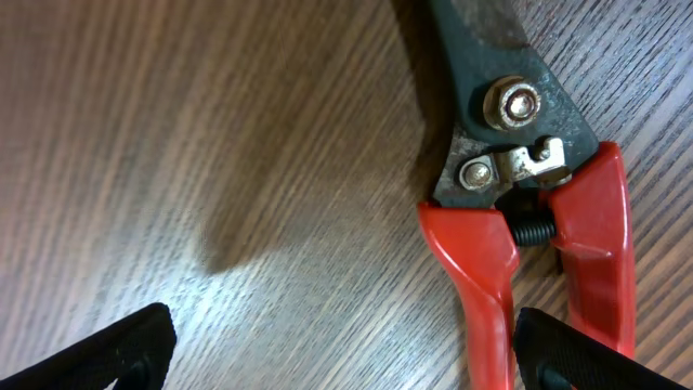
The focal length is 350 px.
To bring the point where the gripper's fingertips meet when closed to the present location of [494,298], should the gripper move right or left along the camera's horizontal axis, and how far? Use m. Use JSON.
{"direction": "right", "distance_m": 0.041}

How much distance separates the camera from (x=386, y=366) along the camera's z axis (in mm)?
121

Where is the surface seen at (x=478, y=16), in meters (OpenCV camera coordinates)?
(0.031, -0.040, 0.079)

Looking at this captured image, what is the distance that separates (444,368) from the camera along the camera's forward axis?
0.12 meters

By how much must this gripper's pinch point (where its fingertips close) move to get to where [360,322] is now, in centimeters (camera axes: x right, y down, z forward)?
(0.6, 0.7, 2.0)

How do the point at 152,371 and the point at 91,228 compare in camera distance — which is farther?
the point at 91,228

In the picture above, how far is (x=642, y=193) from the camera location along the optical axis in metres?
0.10

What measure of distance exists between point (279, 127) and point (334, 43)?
0.083 ft

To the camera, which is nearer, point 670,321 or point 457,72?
point 457,72

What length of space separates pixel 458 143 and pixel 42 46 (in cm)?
10.8

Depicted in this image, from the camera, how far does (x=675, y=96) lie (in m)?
0.09

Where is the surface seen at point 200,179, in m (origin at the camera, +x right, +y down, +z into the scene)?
(-0.040, -0.004, 0.100)

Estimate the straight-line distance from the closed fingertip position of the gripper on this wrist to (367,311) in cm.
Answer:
2.0

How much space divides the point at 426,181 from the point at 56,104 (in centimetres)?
10.2

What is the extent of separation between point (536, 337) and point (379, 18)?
0.09 metres

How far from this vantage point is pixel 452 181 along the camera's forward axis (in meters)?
0.09

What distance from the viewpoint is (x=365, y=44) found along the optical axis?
0.09 m

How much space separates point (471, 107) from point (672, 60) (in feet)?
0.18

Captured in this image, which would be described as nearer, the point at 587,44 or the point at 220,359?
the point at 587,44

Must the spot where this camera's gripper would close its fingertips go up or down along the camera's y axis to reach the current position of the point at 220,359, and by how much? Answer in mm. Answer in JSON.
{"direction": "down", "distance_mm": 22}

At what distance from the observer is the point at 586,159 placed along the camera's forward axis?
0.278ft

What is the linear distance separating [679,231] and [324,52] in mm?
115

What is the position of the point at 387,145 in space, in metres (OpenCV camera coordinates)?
(0.012, -0.013, 0.096)

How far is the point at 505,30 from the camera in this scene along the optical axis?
0.08 metres

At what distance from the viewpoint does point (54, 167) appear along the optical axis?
0.325ft
